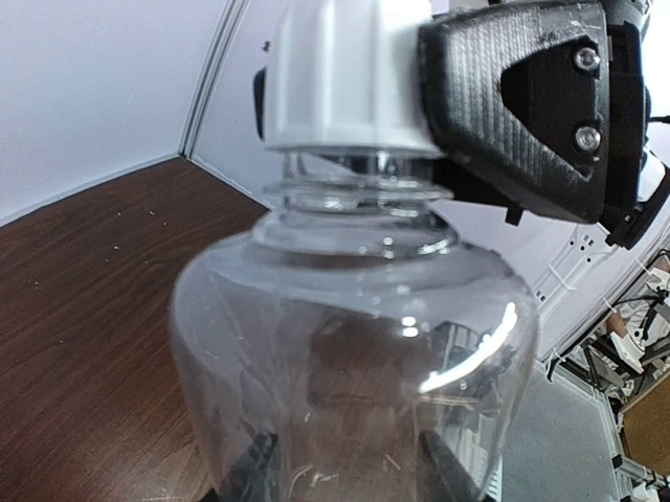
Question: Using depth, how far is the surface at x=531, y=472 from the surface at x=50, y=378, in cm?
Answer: About 68.1 cm.

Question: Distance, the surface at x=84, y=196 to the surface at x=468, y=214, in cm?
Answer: roughly 72.1 cm

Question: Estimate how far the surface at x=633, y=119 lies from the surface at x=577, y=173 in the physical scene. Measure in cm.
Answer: Roughly 4.6 cm in a straight line.

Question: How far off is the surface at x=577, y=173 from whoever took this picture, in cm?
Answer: It's about 6.7 cm away.

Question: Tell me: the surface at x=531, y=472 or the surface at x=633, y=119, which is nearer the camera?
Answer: The surface at x=633, y=119 sits closer.

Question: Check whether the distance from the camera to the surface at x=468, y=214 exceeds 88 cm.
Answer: No.

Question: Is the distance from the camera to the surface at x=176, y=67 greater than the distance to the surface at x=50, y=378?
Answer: Yes.

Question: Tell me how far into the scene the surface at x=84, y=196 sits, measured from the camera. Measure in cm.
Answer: Its depth is about 48.6 cm.

